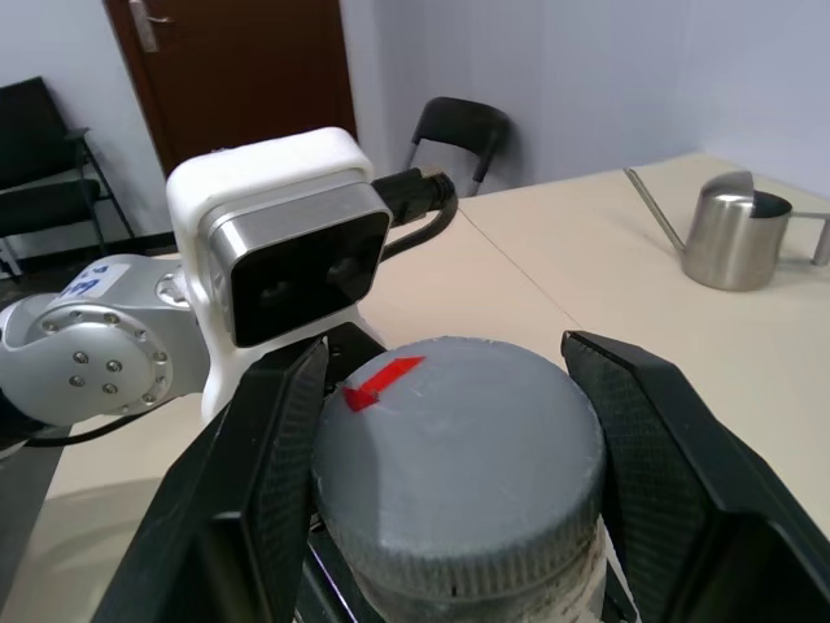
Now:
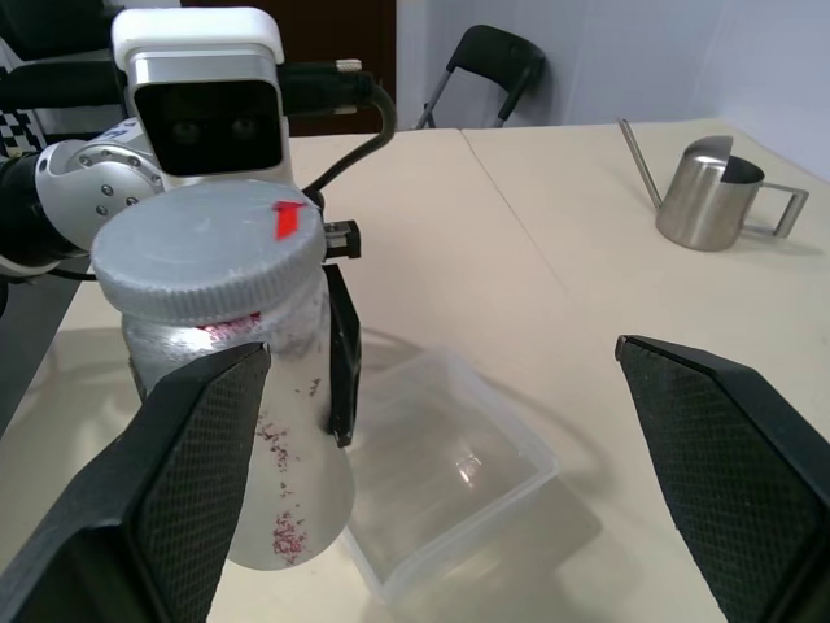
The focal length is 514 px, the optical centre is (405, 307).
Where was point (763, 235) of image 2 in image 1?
[801, 266]
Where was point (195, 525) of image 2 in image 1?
on the gripper
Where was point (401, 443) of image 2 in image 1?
hidden
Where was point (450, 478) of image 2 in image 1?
out of view
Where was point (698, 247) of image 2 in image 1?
[734, 287]
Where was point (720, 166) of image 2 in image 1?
[745, 203]
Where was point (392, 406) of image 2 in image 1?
hidden
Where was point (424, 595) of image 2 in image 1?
out of view
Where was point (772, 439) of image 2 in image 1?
on the gripper
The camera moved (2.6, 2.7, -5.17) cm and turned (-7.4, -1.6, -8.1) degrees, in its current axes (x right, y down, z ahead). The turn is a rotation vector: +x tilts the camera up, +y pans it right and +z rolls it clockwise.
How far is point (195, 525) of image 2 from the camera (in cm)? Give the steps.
In image 1: it moves with the camera, so can't triangulate
Depth ≈ 6.8 cm
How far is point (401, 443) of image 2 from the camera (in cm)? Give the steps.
In image 1: hidden, so can't triangulate
Depth ≈ 31.0 cm
